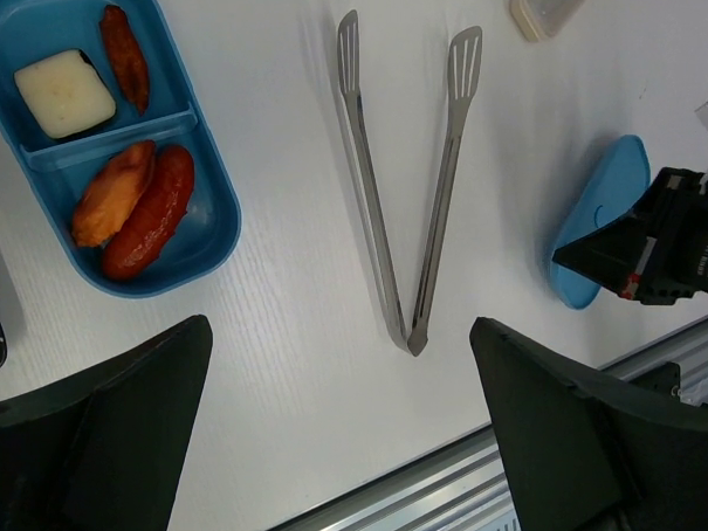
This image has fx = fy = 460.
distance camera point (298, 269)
14.1 inches
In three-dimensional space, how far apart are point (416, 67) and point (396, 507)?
15.7 inches
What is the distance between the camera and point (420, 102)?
15.1 inches
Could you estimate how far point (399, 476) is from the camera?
16.8 inches
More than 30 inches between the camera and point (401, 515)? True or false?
False
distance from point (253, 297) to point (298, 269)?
1.6 inches
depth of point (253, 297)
13.6 inches
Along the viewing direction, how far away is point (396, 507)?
16.9 inches
